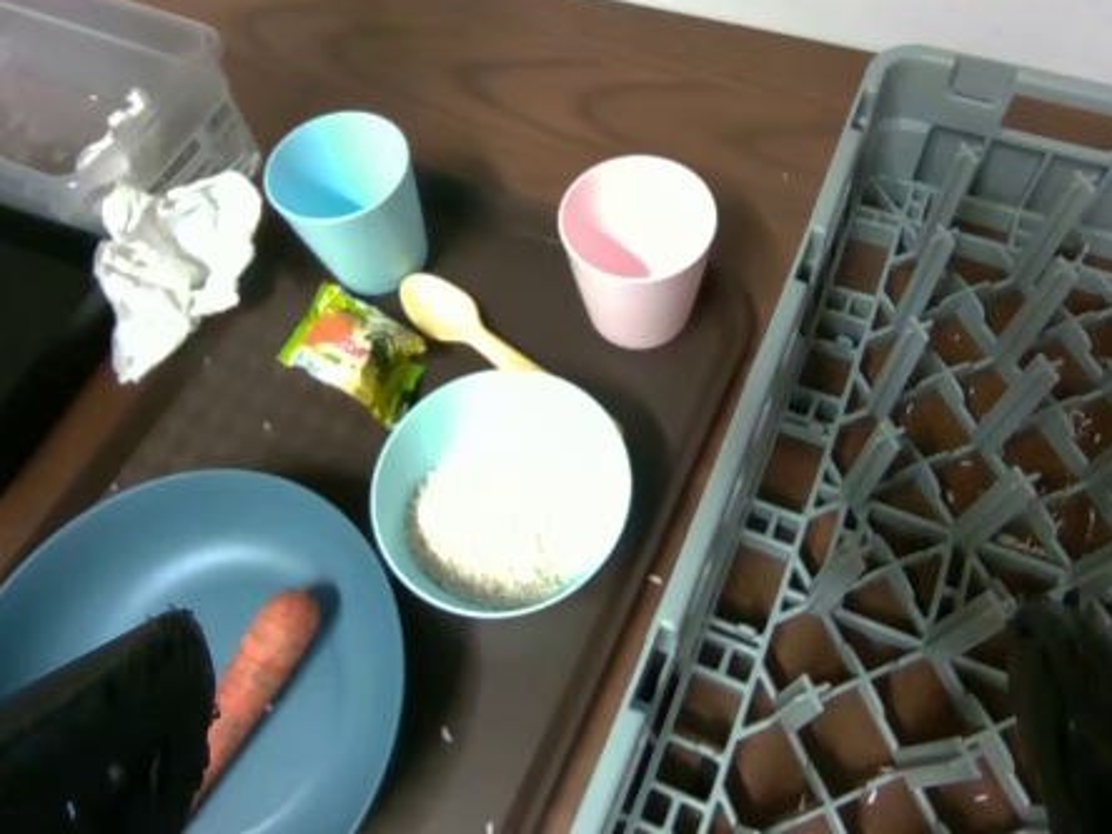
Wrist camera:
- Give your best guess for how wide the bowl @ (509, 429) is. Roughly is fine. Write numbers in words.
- twelve centimetres
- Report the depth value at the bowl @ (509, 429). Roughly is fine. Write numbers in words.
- forty-one centimetres
